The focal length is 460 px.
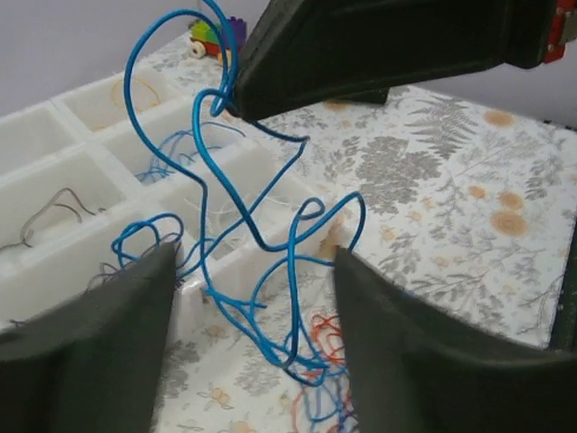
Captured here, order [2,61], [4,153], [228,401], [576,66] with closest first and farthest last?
[228,401]
[4,153]
[2,61]
[576,66]

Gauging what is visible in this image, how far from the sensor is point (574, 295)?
1.574ft

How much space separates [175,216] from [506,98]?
584 millimetres

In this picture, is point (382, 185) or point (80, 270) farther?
point (382, 185)

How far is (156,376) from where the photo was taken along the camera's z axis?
11.9 cm

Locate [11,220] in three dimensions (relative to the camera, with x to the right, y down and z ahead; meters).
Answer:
(-0.299, 0.004, 0.478)

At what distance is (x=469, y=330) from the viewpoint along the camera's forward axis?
0.275ft

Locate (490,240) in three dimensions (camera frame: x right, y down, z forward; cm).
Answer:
(22.4, 2.6, 52.8)

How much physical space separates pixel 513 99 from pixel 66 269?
2.264 ft

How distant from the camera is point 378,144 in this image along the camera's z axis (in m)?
0.641

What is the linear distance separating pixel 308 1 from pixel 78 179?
1.496 ft

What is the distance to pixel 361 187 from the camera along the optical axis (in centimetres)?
58.2

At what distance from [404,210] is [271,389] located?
10.46 inches

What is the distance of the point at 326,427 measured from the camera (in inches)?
15.07

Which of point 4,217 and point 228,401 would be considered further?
point 4,217

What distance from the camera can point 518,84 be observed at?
72.6cm

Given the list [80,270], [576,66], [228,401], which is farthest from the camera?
[576,66]

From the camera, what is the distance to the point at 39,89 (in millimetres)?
670

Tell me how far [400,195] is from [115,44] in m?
0.547

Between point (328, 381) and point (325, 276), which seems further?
point (325, 276)

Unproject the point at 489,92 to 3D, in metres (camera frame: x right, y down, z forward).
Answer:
(0.321, -0.199, 0.753)

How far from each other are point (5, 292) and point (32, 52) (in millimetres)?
420

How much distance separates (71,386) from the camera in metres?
0.065
